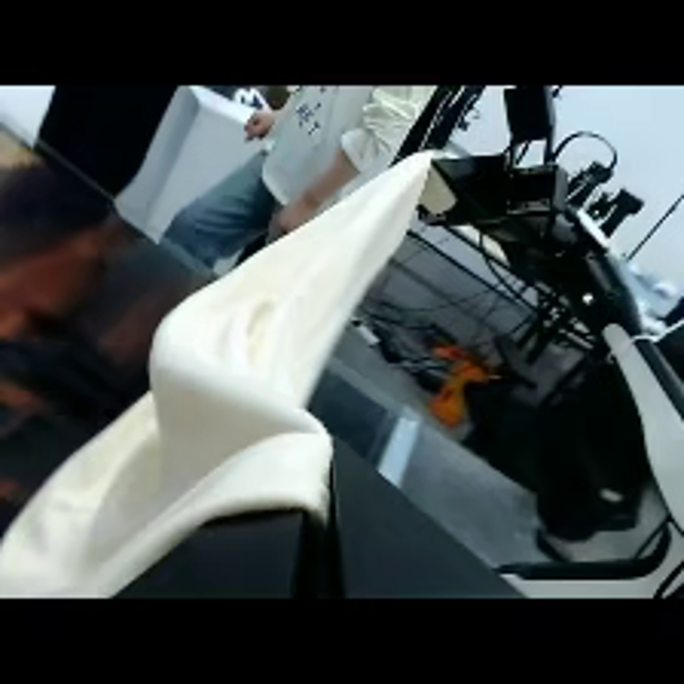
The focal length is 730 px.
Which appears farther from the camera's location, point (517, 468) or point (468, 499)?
point (517, 468)

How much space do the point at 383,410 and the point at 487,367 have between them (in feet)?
5.443

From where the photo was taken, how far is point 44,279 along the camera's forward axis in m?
1.025

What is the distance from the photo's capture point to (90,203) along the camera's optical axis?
1261 mm

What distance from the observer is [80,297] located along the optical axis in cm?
104.0

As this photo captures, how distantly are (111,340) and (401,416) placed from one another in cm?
52.6

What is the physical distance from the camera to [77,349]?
3.118 ft

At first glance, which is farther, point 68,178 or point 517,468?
point 517,468

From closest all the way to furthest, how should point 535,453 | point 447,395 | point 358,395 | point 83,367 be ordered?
point 83,367 → point 358,395 → point 535,453 → point 447,395

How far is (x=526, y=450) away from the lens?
1.997 metres

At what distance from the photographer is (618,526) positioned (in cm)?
202.5

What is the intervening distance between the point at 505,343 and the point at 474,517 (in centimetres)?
109.0

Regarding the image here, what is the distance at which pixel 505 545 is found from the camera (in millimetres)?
1127

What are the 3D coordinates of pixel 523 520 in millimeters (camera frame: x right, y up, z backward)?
(340, -278, -1216)

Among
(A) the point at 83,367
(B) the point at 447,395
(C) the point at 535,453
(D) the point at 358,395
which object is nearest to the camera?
(A) the point at 83,367

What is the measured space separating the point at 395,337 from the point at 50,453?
2.474 m

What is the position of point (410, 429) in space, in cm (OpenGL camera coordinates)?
(15.8, -13.1, -126.4)

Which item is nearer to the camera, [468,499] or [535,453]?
[468,499]

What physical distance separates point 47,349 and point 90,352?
0.058 m

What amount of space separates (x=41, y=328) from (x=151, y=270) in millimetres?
288

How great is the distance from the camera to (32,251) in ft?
3.476

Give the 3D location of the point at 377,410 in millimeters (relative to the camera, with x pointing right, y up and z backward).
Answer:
(100, -99, -1256)

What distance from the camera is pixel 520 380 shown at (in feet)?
6.610
